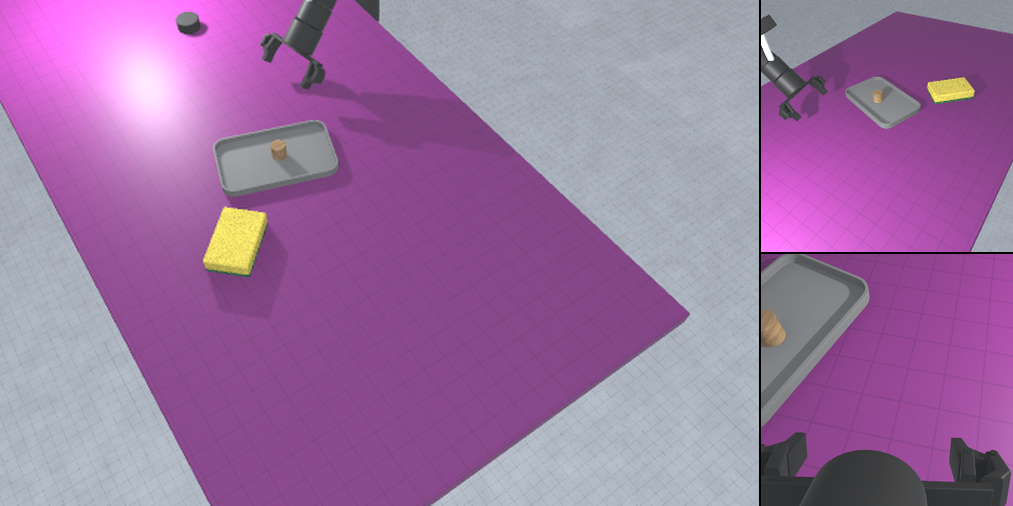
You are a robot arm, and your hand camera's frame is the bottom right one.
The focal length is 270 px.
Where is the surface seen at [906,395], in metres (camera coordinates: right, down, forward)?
(0.018, 0.014, 0.242)

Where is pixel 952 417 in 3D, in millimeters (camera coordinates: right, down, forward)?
(57, 32, 229)

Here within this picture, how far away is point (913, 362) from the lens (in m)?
0.258

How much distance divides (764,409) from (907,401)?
120mm

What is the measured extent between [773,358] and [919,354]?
141mm

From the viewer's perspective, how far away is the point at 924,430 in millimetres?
225

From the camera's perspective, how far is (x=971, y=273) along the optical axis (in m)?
0.313

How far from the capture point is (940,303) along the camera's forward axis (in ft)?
0.960

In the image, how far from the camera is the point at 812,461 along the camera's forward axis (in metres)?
0.219

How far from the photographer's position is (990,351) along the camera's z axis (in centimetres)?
25.9

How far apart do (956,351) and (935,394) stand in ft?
0.174

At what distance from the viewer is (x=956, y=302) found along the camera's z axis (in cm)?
29.2

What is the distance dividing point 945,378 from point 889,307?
103 mm

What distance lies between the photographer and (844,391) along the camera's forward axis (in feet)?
0.813

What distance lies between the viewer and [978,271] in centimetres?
31.4

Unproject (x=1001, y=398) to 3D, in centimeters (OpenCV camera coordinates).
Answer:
(10.3, 1.7, 23.4)

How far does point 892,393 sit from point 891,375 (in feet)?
0.061
